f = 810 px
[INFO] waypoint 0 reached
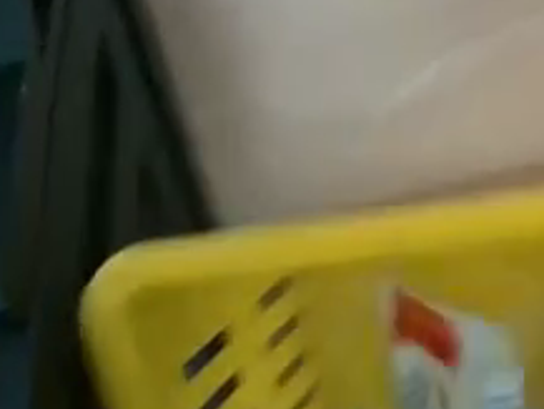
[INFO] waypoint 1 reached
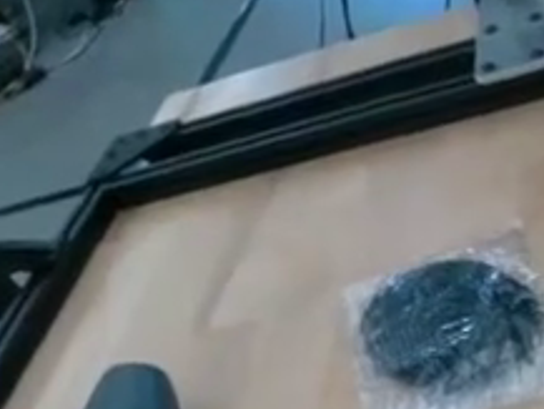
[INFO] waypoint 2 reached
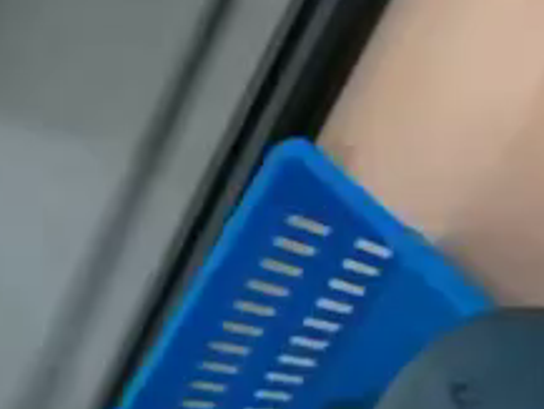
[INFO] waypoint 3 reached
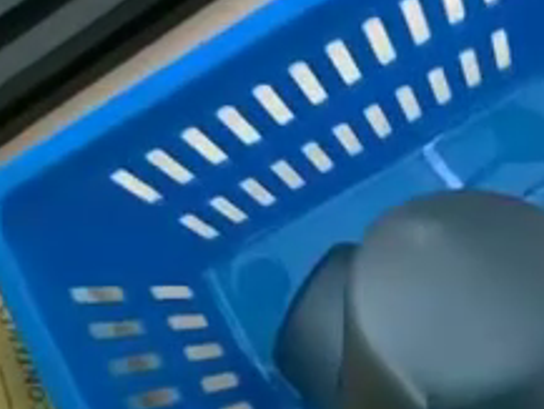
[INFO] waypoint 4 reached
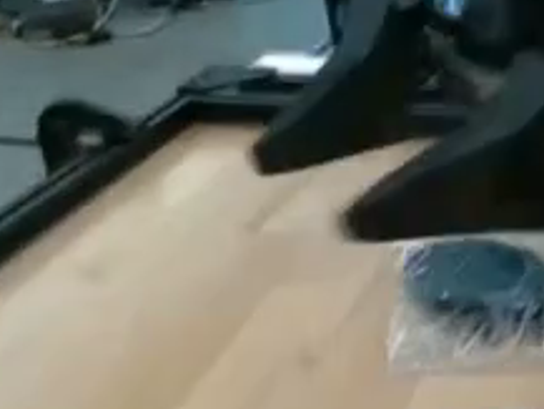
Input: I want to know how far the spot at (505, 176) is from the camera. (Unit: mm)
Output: 240 millimetres
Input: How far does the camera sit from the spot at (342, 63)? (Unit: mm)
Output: 284 millimetres
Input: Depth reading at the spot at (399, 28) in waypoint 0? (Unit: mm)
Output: 149 millimetres
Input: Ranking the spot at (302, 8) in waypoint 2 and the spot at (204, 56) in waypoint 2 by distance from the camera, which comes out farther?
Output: the spot at (204, 56) in waypoint 2
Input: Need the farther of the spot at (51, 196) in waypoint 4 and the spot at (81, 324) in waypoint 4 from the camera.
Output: the spot at (51, 196) in waypoint 4
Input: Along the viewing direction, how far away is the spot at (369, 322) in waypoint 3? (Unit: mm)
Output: 69 millimetres
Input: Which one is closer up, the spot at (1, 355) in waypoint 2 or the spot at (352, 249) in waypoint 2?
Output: the spot at (352, 249) in waypoint 2
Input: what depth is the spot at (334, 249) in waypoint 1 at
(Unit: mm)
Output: 462 millimetres
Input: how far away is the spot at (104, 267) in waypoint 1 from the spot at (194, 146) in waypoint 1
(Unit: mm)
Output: 119 millimetres
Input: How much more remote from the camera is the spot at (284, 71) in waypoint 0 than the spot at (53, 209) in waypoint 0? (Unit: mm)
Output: 39 millimetres
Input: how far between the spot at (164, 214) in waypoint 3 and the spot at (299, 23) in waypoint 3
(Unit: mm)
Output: 47 millimetres
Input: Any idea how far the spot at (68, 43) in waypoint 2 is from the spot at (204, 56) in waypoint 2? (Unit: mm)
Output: 477 millimetres
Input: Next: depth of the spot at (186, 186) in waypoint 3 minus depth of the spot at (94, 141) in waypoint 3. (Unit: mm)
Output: 21 millimetres
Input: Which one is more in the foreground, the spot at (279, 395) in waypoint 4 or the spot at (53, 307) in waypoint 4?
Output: the spot at (279, 395) in waypoint 4
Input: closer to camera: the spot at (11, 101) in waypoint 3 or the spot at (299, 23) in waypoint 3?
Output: the spot at (299, 23) in waypoint 3
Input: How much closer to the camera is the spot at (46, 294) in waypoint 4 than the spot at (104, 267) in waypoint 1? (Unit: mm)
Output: 118 millimetres
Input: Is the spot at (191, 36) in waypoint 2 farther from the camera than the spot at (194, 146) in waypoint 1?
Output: yes
